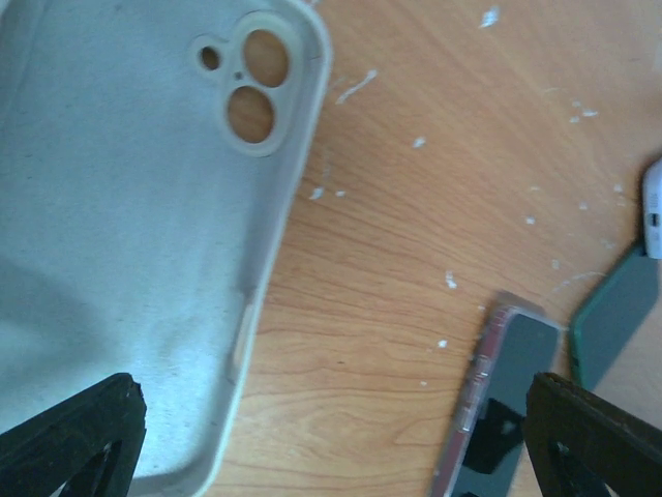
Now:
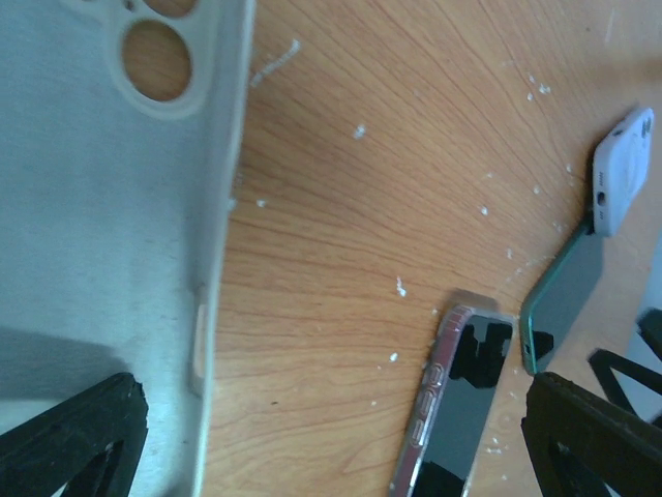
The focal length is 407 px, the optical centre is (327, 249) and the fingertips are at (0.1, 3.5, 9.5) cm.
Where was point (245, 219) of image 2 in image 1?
[327, 205]
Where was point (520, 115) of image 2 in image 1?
[564, 135]
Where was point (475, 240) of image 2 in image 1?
[520, 247]
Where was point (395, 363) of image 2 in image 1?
[444, 350]
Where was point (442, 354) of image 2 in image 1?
[487, 347]
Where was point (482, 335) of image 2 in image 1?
[526, 335]
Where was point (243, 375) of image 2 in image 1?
[318, 332]
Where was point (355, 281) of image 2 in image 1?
[411, 268]
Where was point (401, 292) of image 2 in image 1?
[451, 285]
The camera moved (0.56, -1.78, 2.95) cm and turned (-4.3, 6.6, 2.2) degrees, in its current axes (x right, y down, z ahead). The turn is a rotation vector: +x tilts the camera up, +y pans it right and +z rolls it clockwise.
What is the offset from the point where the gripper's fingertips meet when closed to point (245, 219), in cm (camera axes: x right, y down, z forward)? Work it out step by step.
Same point in image 1: (327, 205)
Lens distortion: small
With the camera's turn undone = (327, 205) rotated by (4.3, -6.6, -2.2) degrees = (277, 174)
Disparity in y = 174 − 219 = -45 px
Pixels from centre = 174 − 249 = -75 px
Depth = (focal length × move down − pixels from centre × move ahead) ÷ disparity = (407 × (-1.78) − (-75) × 2.95) ÷ (-45) = (-724.46 − (-221.25)) ÷ (-45) = -503.21 ÷ (-45) = 11.2 cm
Right of the camera = (x − centre x) × depth ÷ focal length = (245 − 327) × 11.2 ÷ 407 = -2.3 cm
Down from the camera = (y − centre y) × depth ÷ focal length = (219 − 249) × 11.2 ÷ 407 = -0.8 cm
From the fingertips = (right, down, depth) − fingertips = (-2.3, -0.8, 11.2) − (0.1, 3.5, 9.5) = (-2.4, -4.3, 1.7) cm
Is that point where the fingertips would close? no
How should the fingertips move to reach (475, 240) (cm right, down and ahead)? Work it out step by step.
Same point in image 1: (520, 247)
Lens distortion: small
With the camera's turn undone = (520, 247) rotated by (4.3, -6.6, -2.2) degrees = (465, 211)
Disparity in y = 211 − 240 = -29 px
Pixels from centre = 211 − 249 = -38 px
Depth = (focal length × move down − pixels from centre × move ahead) ÷ disparity = (407 × (-1.78) − (-38) × 2.95) ÷ (-29) = (-724.46 − (-112.1)) ÷ (-29) = -612.36 ÷ (-29) = 21.1 cm
Right of the camera = (x − centre x) × depth ÷ focal length = (475 − 327) × 21.1 ÷ 407 = 7.7 cm
Down from the camera = (y − centre y) × depth ÷ focal length = (240 − 249) × 21.1 ÷ 407 = -0.5 cm
From the fingertips = (right, down, depth) − fingertips = (7.7, -0.5, 21.1) − (0.1, 3.5, 9.5) = (7.6, -4.0, 11.6) cm
Is that point where the fingertips would close? no
